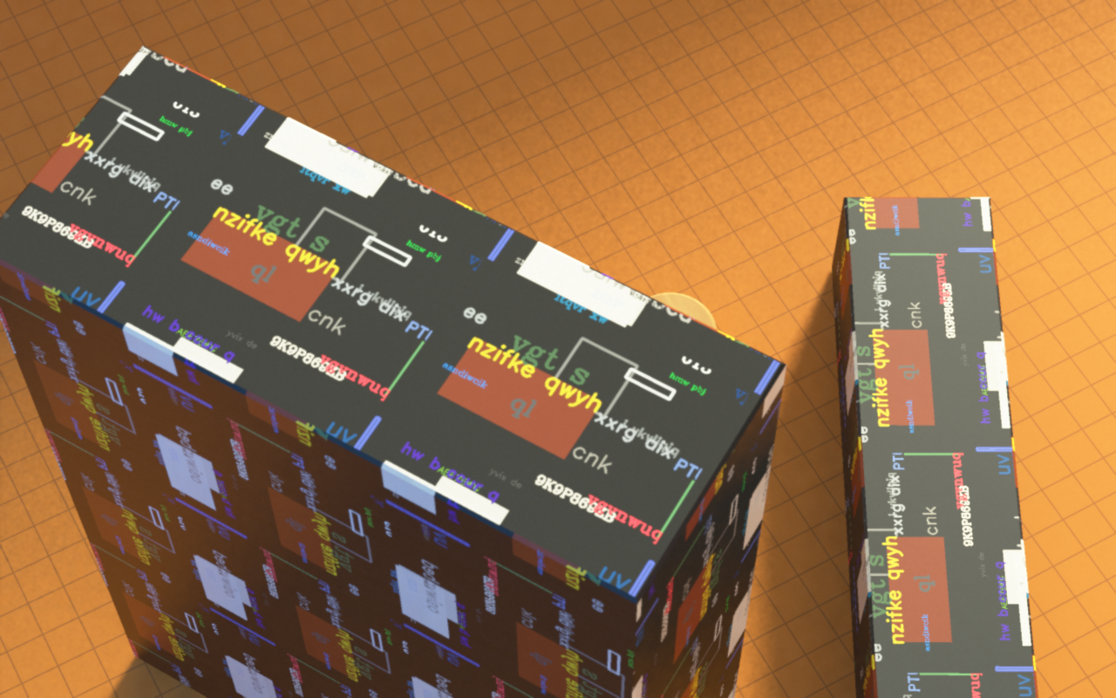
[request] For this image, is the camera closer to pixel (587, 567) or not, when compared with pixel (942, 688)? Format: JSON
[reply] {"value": true}
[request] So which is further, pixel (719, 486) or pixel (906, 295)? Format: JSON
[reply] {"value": "pixel (906, 295)"}
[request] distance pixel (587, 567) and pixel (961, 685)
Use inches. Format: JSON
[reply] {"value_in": 7.9}
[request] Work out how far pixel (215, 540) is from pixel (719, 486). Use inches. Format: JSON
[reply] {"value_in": 5.4}
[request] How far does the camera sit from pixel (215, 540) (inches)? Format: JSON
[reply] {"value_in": 21.6}
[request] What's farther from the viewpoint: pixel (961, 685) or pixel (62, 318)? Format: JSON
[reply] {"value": "pixel (961, 685)"}
